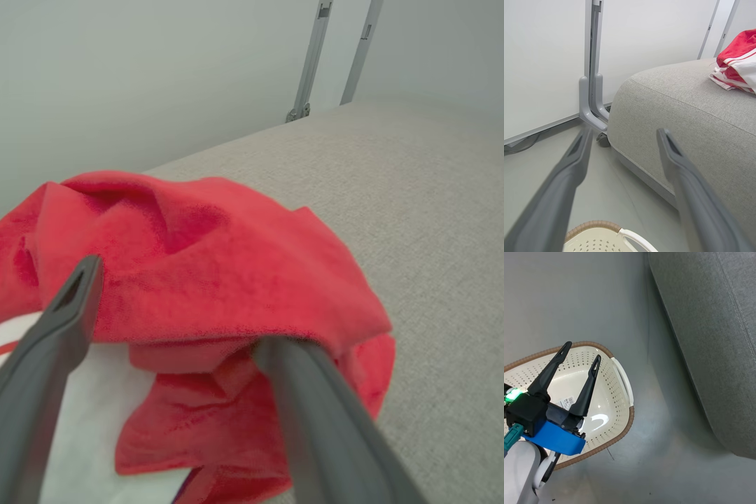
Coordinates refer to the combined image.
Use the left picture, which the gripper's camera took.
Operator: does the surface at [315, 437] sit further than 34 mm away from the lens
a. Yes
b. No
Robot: a
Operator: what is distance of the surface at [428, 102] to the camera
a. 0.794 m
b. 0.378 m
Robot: a
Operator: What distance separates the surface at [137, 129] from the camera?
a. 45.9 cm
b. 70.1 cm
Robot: b
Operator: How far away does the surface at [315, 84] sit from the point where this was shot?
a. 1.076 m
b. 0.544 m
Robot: a
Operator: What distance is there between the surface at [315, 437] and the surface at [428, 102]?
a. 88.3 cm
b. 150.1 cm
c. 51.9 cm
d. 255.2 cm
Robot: a
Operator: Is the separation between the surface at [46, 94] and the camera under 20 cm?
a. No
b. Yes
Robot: a
